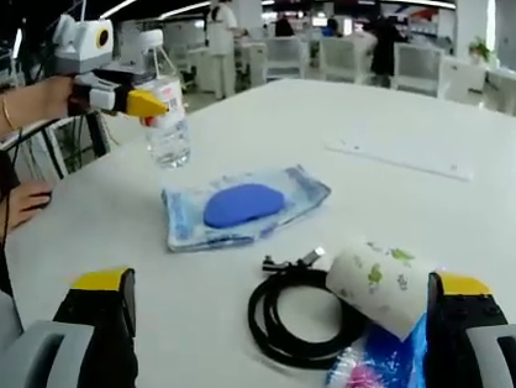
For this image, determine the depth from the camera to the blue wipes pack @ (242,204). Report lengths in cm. 34 centimetres
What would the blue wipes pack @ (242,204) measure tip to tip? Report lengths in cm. 20 centimetres
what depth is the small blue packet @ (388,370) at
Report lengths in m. 0.14 metres
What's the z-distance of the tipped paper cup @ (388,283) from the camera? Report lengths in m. 0.16 metres
